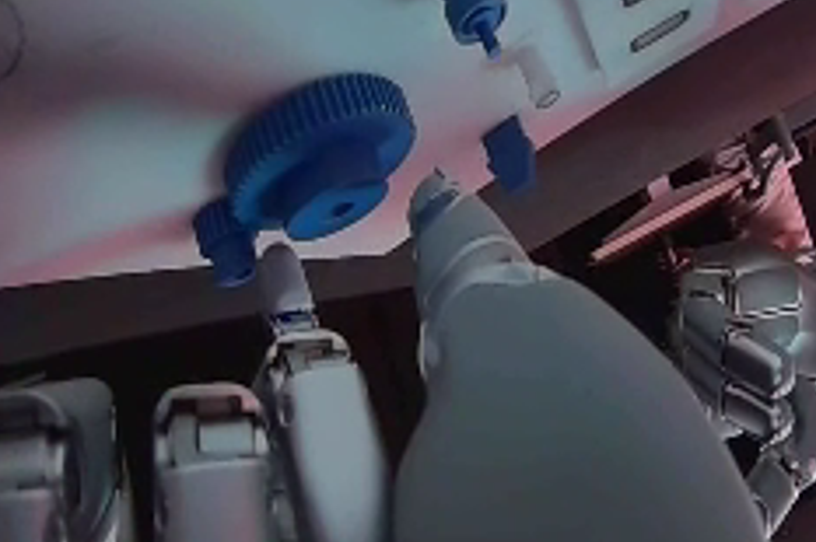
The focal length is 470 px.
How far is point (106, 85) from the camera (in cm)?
8.0
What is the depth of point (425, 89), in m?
0.146
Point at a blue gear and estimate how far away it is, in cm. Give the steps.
Pixel: (320, 159)
Endpoints: (234, 202), (409, 114)
Apparent span = sqrt((409 - 234)**2 + (202 - 114)**2) = 196 px
Actual span ~ 5.4 cm
Depth = focal length * actual span / apparent span = 470 * 5.4 / 196 = 12.9 cm
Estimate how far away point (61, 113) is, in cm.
7.9
